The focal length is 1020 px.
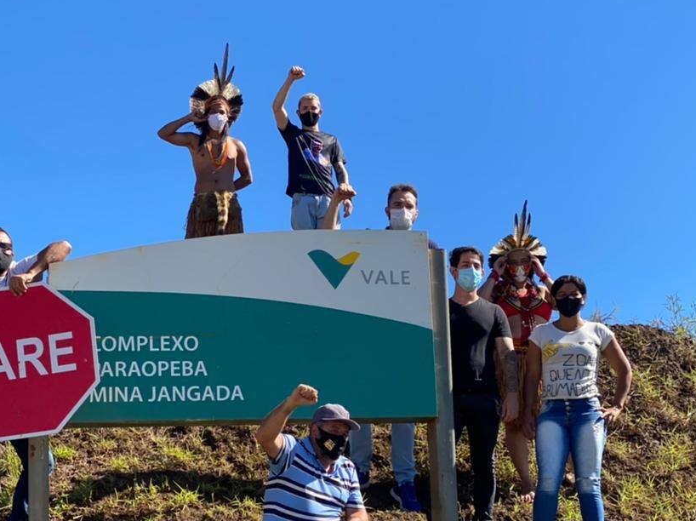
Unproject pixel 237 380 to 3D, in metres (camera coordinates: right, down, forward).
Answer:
(-0.71, 0.77, 6.51)

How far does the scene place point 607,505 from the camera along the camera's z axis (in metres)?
8.01

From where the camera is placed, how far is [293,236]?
6.73 m

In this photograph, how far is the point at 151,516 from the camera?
7.00 m

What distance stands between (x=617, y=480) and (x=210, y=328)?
390cm

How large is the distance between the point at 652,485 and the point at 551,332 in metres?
2.34

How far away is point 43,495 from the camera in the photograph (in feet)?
20.1

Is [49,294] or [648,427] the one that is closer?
[49,294]

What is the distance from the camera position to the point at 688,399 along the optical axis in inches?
393

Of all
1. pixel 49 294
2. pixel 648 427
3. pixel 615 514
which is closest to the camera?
pixel 49 294

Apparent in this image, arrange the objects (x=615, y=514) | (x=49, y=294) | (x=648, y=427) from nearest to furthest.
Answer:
(x=49, y=294), (x=615, y=514), (x=648, y=427)

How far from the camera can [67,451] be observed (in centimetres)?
775

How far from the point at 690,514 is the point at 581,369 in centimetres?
211

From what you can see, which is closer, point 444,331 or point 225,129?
point 444,331

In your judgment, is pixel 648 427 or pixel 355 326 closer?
pixel 355 326

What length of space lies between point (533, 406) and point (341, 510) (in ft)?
6.52

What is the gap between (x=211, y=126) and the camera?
8.46 metres

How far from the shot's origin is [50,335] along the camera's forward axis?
6173mm

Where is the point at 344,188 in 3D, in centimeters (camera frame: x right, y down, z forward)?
(-3, -51, 736)

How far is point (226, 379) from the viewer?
6493 mm

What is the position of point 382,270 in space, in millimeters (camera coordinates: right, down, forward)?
(227, 67, 6837)

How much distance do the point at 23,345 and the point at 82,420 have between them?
622 millimetres

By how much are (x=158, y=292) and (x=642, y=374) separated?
5.67m
